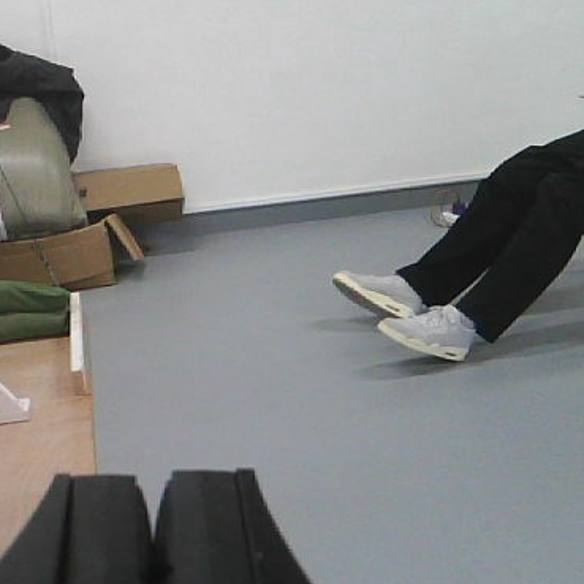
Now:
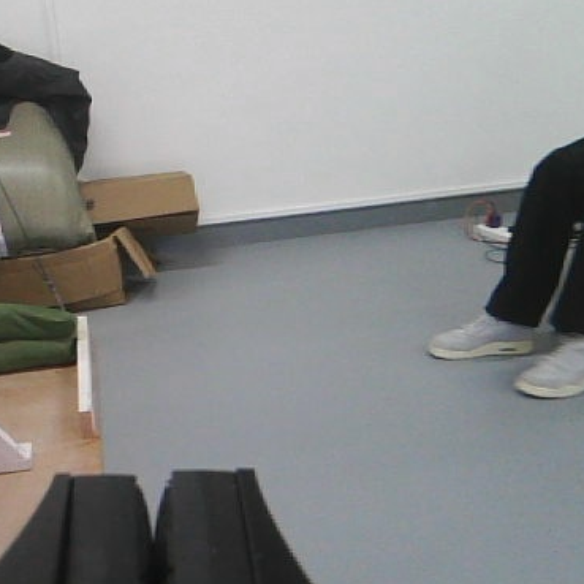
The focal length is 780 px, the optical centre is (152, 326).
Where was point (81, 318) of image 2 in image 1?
[74, 294]
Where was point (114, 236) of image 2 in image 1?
[105, 221]
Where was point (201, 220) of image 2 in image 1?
[187, 208]
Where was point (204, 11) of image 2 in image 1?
[189, 14]
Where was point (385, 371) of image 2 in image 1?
[348, 338]
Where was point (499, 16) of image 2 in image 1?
[463, 18]
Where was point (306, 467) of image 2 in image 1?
[272, 417]
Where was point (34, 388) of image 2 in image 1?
[31, 355]
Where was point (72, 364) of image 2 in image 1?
[65, 335]
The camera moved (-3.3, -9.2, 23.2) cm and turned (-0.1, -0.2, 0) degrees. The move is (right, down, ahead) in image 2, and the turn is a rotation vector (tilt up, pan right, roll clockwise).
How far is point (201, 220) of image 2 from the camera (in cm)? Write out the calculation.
Match in image 1: (187, 208)
Lens distortion: small
Without the rotation = (187, 208) rotated by (0.1, 0.2, 0) degrees = (190, 207)
Parallax in y = 207 - 220 = -13 px
Pixels from centre = 207 - 326 = -119 px
Depth = (focal length · move down - pixels from centre · move ahead) / parallax = (780 · (-9.2) - (-119) · 23.2) / (-13) = (-7176 - (-2760.8)) / (-13) = -4415.2 / (-13) = 339.6 cm
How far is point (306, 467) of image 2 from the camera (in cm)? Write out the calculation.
Match in image 1: (272, 417)
Lens distortion: small
Without the rotation = (272, 417) rotated by (0.1, 0.2, 0) degrees = (275, 416)
Parallax in y = 416 - 467 = -51 px
Pixels from centre = 416 - 326 = 90 px
Depth = (focal length · move down - pixels from centre · move ahead) / parallax = (780 · (-9.2) - 90 · 23.2) / (-51) = (-7176 - 2088) / (-51) = -9264 / (-51) = 181.6 cm
